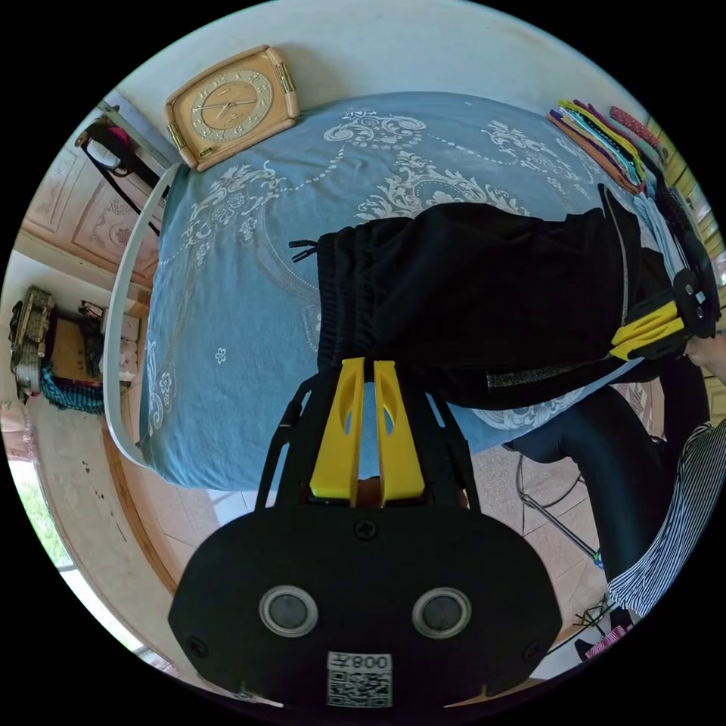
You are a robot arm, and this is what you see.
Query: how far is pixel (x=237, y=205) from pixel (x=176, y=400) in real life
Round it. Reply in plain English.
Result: Straight-line distance, pixel (x=176, y=400) to pixel (x=237, y=205): 21 inches.
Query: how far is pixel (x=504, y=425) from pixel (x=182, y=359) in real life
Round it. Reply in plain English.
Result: Straight-line distance, pixel (x=182, y=359) to pixel (x=504, y=425): 26 inches.
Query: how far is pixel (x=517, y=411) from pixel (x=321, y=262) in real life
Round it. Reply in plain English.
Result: Straight-line distance, pixel (x=321, y=262) to pixel (x=517, y=411): 15 inches.
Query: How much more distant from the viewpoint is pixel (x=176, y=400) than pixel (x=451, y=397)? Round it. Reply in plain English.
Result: The front-to-back separation from pixel (x=451, y=397) back to pixel (x=176, y=400) is 3 inches.
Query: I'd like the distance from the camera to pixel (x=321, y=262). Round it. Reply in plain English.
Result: The distance between the lens and pixel (x=321, y=262) is 12 inches.
